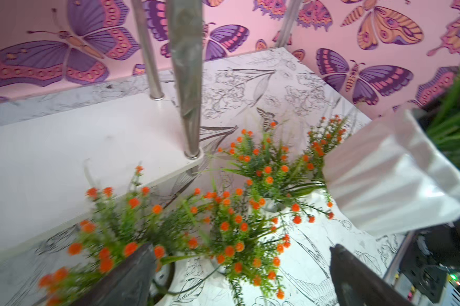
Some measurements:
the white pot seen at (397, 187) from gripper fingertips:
0.117 metres
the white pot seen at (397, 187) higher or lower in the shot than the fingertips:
higher
